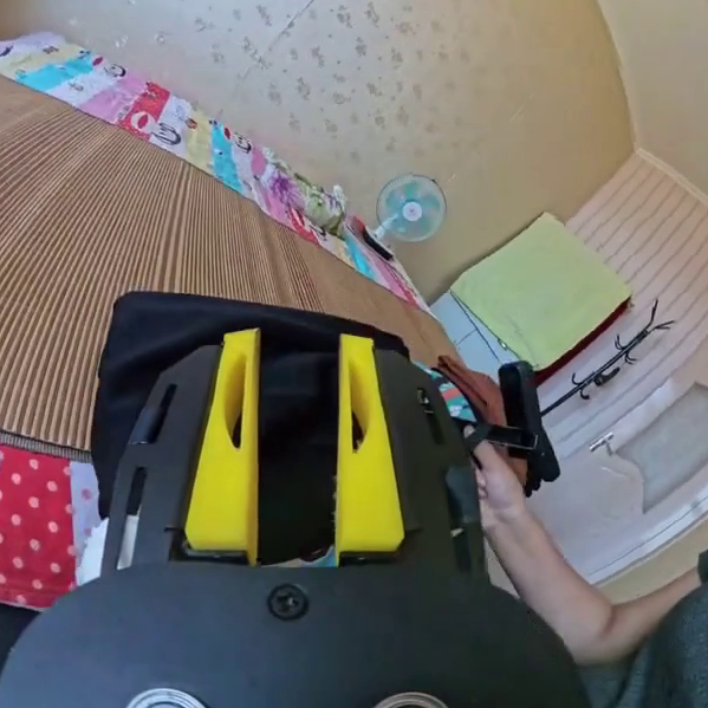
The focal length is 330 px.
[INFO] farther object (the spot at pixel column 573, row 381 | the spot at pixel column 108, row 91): The spot at pixel column 573, row 381
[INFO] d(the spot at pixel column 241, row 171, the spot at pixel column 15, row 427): 124 centimeters
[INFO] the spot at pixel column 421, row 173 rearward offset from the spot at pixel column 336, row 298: 96 centimeters
